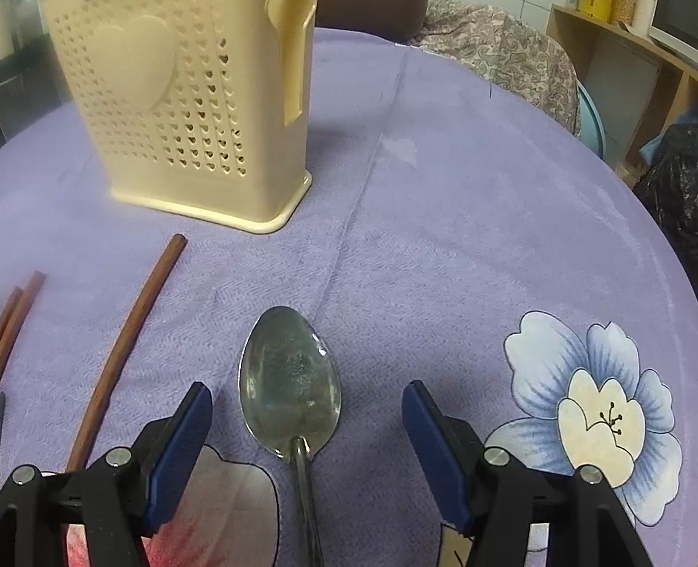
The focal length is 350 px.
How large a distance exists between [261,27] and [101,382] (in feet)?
0.50

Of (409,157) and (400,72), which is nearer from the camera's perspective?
(409,157)

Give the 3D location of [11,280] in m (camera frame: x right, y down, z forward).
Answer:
(-0.207, -0.004, 0.143)

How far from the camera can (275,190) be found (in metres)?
0.17

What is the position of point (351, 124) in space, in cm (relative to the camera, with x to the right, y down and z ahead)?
(0.5, -12.8, 26.4)

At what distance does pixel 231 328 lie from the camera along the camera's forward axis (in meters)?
0.14

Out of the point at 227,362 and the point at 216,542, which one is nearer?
the point at 216,542

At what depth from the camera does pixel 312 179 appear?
212 mm

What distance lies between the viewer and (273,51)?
113 mm

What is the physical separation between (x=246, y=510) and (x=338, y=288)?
10.3 cm

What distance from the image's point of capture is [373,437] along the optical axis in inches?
4.77

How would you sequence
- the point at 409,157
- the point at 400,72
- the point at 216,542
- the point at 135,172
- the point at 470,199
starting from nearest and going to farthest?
the point at 216,542 < the point at 135,172 < the point at 470,199 < the point at 409,157 < the point at 400,72

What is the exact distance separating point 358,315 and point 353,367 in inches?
0.98

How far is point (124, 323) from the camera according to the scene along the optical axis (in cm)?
14.0

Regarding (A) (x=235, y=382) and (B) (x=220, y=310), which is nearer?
(A) (x=235, y=382)

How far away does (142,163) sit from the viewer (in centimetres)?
16.5

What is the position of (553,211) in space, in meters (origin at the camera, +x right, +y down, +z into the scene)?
(0.148, -0.052, 0.219)

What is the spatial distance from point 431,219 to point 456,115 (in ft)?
0.55

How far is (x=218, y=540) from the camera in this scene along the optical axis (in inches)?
3.56

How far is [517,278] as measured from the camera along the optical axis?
0.18 meters

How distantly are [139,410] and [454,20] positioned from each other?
0.81 meters

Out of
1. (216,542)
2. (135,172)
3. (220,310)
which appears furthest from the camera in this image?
(135,172)

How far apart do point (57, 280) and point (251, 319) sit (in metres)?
0.12
